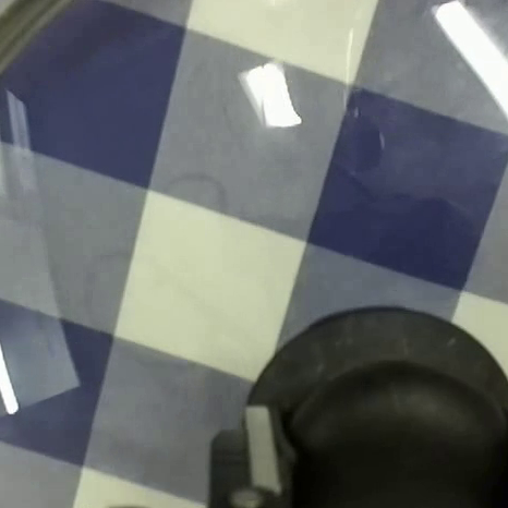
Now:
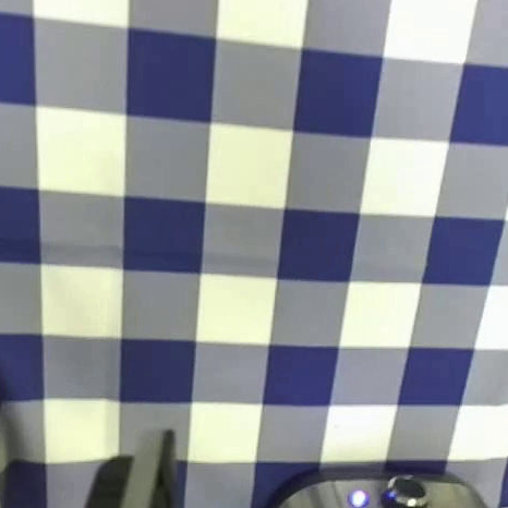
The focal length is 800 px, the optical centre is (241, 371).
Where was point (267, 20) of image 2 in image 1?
[294, 12]
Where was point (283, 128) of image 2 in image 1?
[289, 227]
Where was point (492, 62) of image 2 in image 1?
out of view
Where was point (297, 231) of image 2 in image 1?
hidden
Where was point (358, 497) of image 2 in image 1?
out of view
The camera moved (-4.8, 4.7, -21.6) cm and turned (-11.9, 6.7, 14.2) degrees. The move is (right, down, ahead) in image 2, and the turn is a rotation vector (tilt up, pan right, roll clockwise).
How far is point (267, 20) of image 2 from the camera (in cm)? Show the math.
Same point in image 1: (294, 12)
Lens distortion: small
Corrected for the turn = (294, 12) rotated by (11.9, -6.7, -14.2) degrees = (77, -203)
Disparity in y = -203 - 20 = -223 px
Pixels from centre = -203 - 371 = -574 px
Depth = (focal length · move down - pixels from centre · move ahead) / disparity = (800 · 4.7 - (-574) · (-21.6)) / (-223) = (3760 - 12398.4) / (-223) = -8638.4 / (-223) = 38.7 cm
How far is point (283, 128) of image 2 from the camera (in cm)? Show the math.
Same point in image 1: (289, 227)
Lens distortion: small
Corrected for the turn = (289, 227) rotated by (11.9, -6.7, -14.2) degrees = (135, 51)
Disparity in x = 135 - 283 = -148 px
Pixels from centre = 135 - 241 = -106 px
Depth = (focal length · move right - pixels from centre · move ahead) / disparity = (800 · (-4.8) - (-106) · (-21.6)) / (-148) = (-3840 - 2289.6) / (-148) = -6129.6 / (-148) = 41.4 cm
